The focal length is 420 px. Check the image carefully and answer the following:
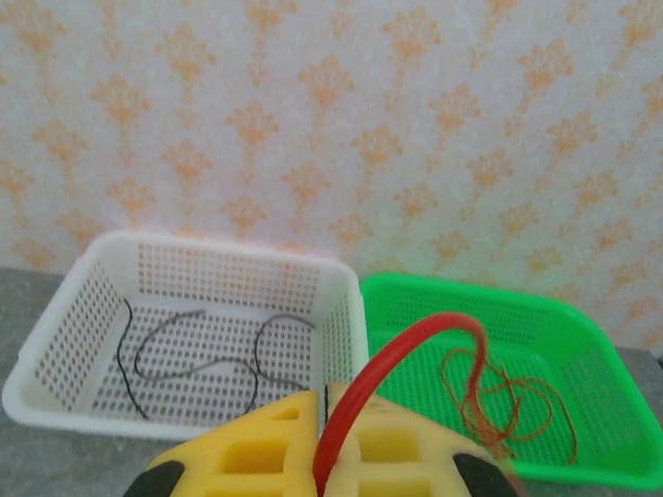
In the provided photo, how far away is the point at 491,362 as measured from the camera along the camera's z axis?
647mm

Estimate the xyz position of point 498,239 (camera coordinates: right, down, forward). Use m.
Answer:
(0.230, -0.012, 0.583)

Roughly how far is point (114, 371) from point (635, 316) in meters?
0.80

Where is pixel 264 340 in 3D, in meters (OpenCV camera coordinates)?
(-0.095, 0.129, 0.587)

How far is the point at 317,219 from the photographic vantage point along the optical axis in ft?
1.82

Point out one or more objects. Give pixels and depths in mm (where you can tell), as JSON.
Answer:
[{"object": "white basket", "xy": [203, 248], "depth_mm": 565}, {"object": "red strand", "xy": [415, 335]}]

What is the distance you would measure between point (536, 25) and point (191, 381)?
544 millimetres

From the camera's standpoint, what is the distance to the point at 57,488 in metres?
0.41

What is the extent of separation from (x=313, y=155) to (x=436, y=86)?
0.15m

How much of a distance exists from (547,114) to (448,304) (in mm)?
290

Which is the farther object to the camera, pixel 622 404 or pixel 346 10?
pixel 622 404

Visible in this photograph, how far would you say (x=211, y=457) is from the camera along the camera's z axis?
0.06m

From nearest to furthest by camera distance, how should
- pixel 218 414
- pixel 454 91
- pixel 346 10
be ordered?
pixel 346 10 → pixel 454 91 → pixel 218 414

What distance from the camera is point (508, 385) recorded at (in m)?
0.62

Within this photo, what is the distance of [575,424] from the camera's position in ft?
1.93

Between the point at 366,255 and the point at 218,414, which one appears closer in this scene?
the point at 218,414

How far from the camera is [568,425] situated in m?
0.59

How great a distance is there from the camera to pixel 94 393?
0.48 metres
